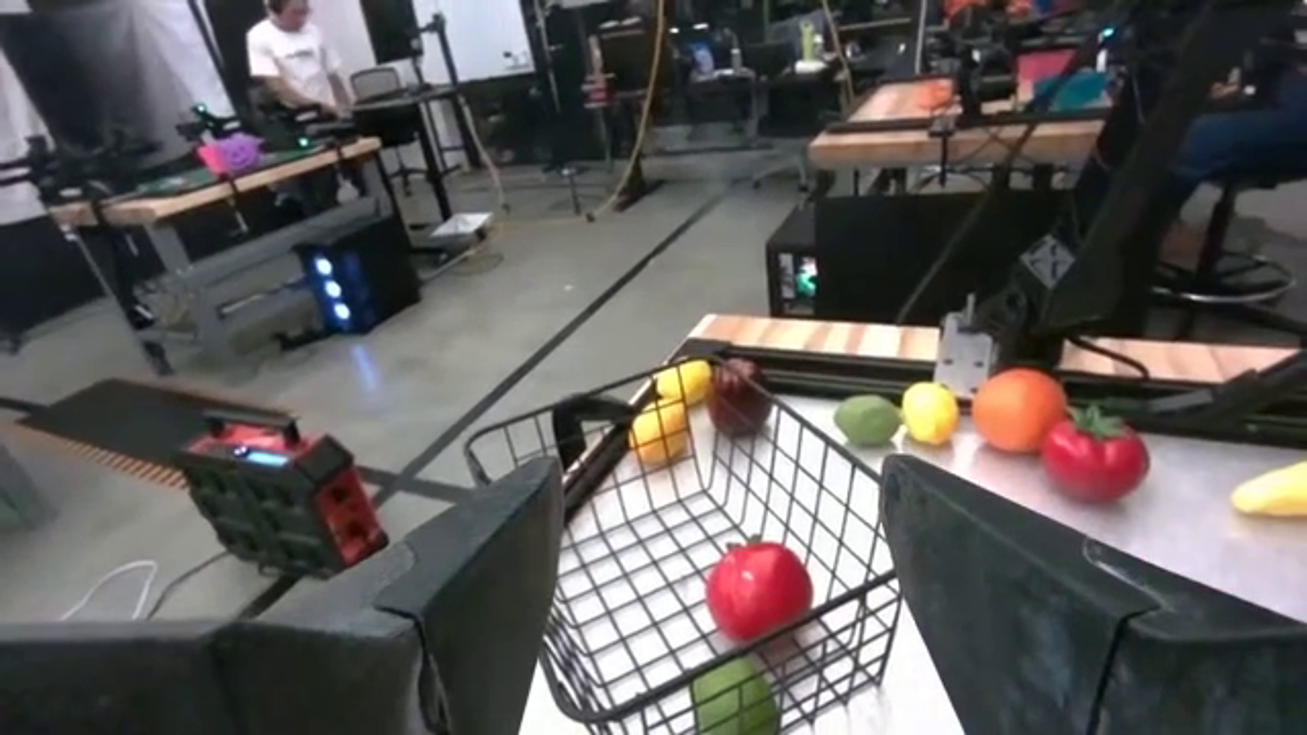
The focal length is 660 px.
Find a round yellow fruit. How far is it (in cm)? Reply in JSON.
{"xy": [928, 407], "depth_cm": 60.2}
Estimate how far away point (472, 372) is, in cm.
287.6
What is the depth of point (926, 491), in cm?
9.1
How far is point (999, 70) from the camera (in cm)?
169.2
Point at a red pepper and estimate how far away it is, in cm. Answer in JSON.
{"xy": [1095, 452], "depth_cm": 49.6}
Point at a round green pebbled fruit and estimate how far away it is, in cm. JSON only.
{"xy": [868, 419], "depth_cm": 61.4}
